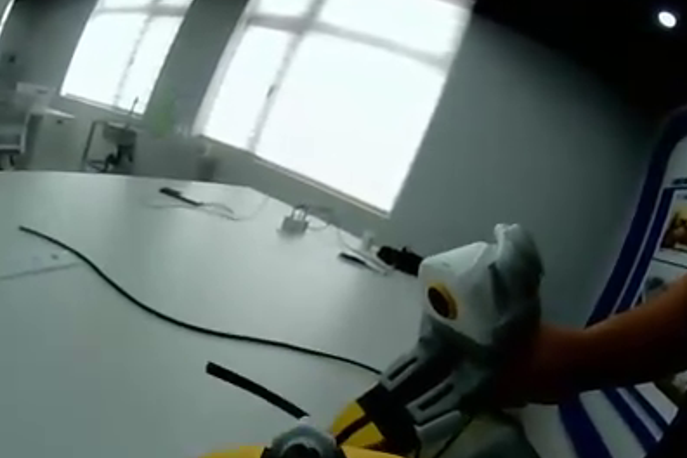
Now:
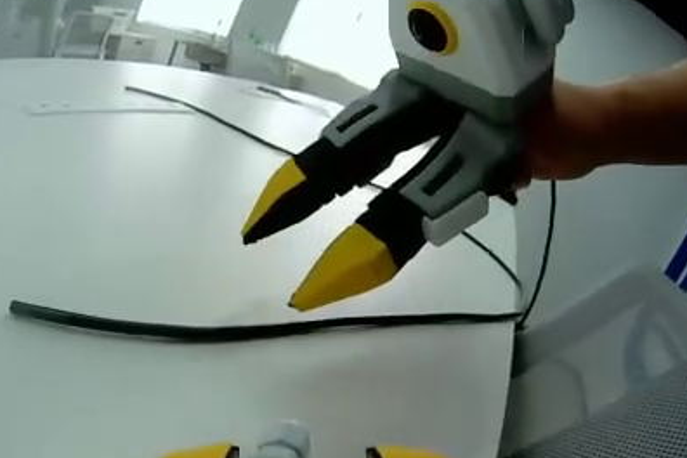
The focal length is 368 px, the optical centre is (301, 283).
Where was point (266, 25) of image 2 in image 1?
[181, 102]
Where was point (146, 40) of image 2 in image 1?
[66, 119]
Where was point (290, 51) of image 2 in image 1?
[203, 130]
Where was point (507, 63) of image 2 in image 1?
moved
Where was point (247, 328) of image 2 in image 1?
out of view
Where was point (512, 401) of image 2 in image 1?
out of view
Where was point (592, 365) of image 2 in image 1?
out of view
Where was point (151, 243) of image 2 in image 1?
out of view
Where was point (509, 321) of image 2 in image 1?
out of view
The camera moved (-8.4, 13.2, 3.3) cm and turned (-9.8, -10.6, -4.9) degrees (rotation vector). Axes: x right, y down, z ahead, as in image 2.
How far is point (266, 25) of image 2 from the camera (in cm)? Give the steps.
In image 1: (181, 102)
Lens distortion: too large to triangulate
Depth by eye ≈ 269.5 cm
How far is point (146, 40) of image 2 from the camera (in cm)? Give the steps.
In image 1: (66, 119)
Lens distortion: too large to triangulate
Depth by eye ≈ 279.6 cm
